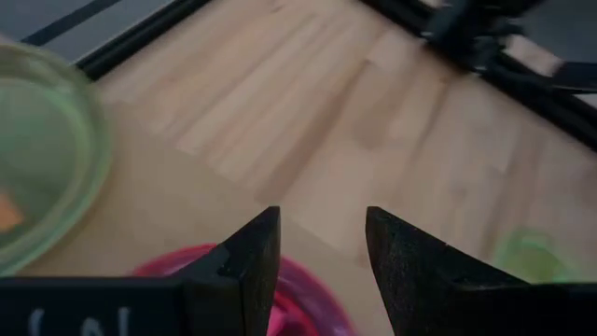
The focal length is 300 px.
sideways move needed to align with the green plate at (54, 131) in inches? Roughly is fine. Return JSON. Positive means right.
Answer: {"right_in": -6}
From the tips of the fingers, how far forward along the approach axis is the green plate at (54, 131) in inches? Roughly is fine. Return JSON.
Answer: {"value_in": 3}
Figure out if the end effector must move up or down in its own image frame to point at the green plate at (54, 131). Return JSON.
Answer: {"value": "up"}
